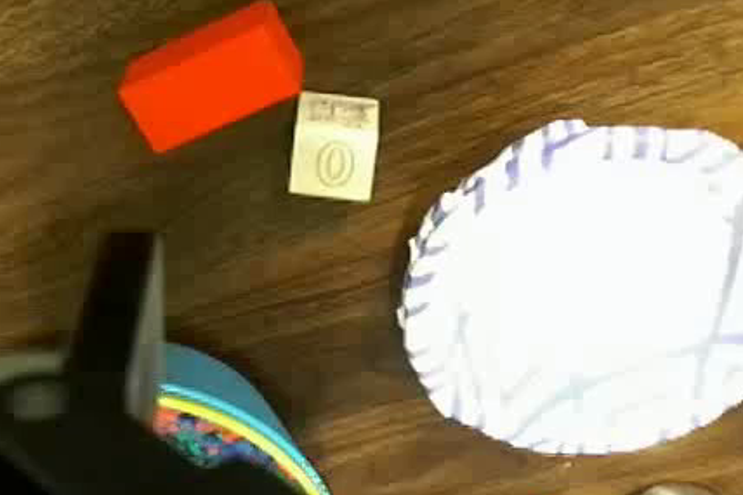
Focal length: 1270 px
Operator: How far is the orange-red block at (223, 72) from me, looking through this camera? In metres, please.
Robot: 0.451 m.
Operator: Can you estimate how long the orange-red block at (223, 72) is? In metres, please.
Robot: 0.064 m.
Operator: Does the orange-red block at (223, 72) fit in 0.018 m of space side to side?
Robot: No.
